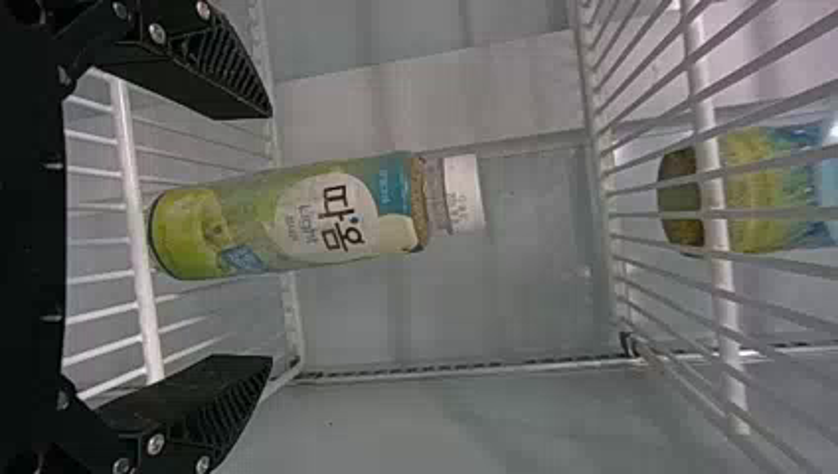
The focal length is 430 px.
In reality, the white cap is 0.015 m wide.
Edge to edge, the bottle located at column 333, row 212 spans 0.053 m.
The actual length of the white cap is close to 0.037 m.
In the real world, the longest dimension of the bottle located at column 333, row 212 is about 0.178 m.
